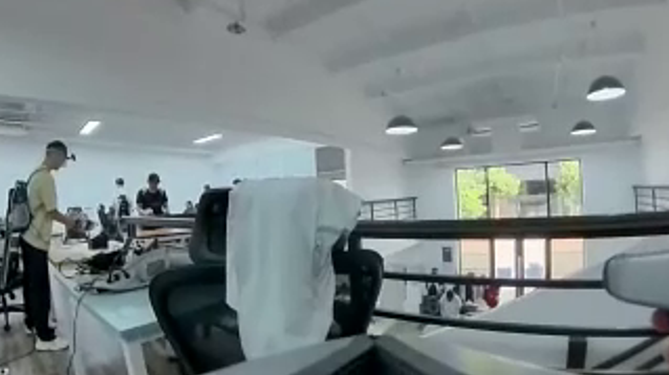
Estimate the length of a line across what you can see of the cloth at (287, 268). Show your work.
Actual size ~ 18.3 cm
Opposite edges: (227, 268), (332, 268)
Apparent size = 332 - 227 = 105 px
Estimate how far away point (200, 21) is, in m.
3.671
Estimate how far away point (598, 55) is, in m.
4.291
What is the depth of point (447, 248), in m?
8.234
